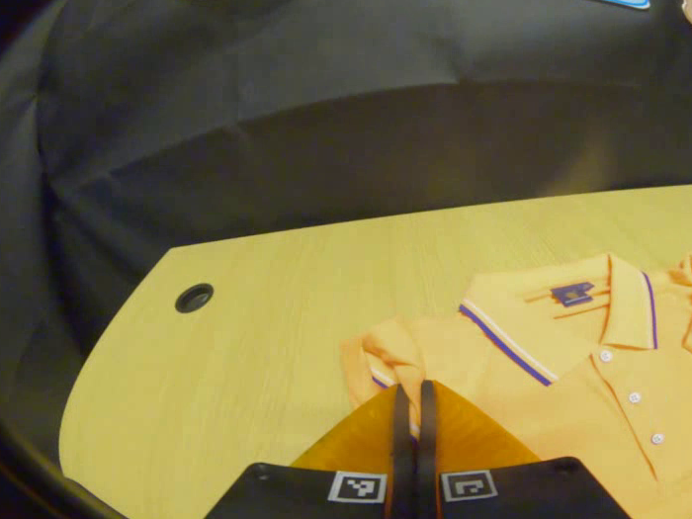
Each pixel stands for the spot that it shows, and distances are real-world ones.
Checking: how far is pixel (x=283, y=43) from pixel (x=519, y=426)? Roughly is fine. About 55 cm.
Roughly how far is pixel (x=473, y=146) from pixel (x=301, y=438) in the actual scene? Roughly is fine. About 43 cm.
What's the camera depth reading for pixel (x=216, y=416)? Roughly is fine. About 21 cm.
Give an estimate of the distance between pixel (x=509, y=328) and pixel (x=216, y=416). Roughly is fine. About 25 cm.
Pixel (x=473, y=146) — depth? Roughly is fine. About 38 cm.
